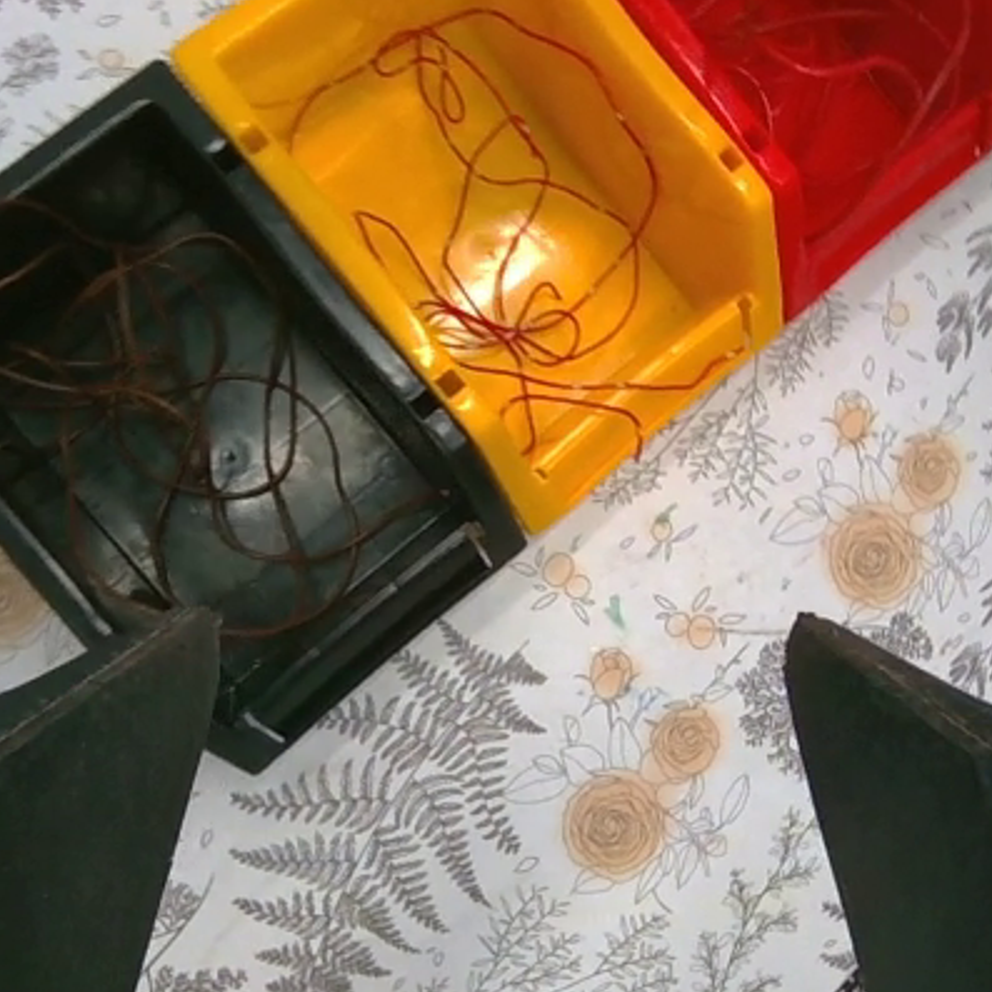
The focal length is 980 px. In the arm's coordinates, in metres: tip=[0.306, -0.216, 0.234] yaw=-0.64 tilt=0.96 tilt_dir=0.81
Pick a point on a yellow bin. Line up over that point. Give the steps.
Yellow bin: pixel (386, 13)
Spot straight below the gripper: (412, 610)
Offset right in the picture ≈ -0.012 m
Offset up in the picture ≈ 0.194 m
Picture right, in the arm's axes = (cos(yaw), sin(yaw)) = (cos(-0.64), sin(-0.64)) = (0.802, -0.597)
Picture up, in the arm's axes = (-sin(yaw), cos(yaw)) = (0.597, 0.802)
Move = offset right · picture right + offset up · picture up = -0.012 · (0.802, -0.597) + 0.194 · (0.597, 0.802) = (0.106, 0.163) m
Target = tip + move = (0.306, -0.216) + (0.106, 0.163) = (0.412, -0.053) m
Length of the move = √(0.106² + 0.163²) = 0.194 m
Lined up already (within 0.02 m)? 0.194 ≥ 0.02, so no
